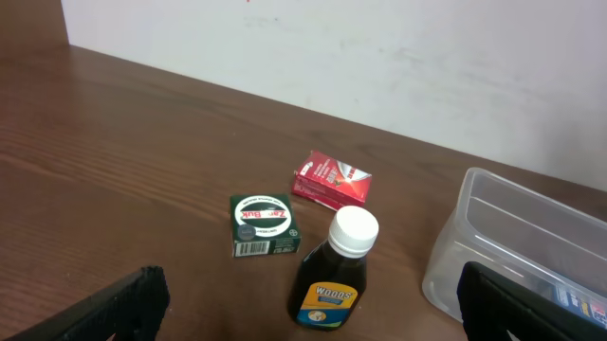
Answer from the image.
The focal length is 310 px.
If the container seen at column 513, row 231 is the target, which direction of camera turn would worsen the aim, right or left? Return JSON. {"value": "left"}
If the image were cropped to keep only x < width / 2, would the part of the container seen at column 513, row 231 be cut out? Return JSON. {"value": "yes"}
